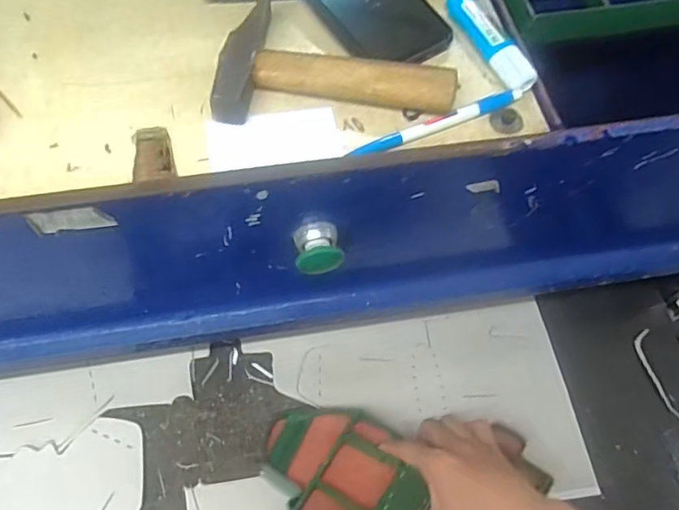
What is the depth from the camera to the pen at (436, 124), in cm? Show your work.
Edge pixels: (357, 156), (524, 91)
Physical size across the view ≈ 12.6 cm
Apparent size = √((524 - 357)² + (156 - 91)²) = 179 px
Focal length ≈ 550 px
Depth = focal length × physical size / apparent size = 550 × 12.6 / 179 = 38.7 cm
